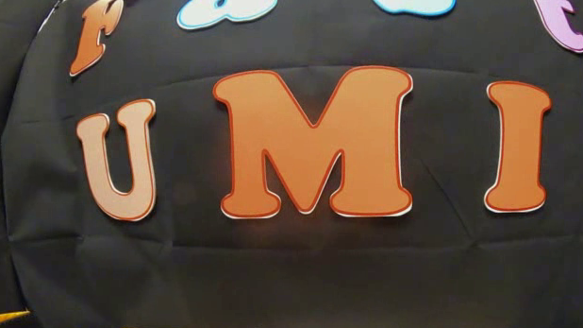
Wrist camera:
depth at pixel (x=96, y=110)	632mm
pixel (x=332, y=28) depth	537mm
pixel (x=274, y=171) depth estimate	547mm
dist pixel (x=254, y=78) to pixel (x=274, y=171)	203mm
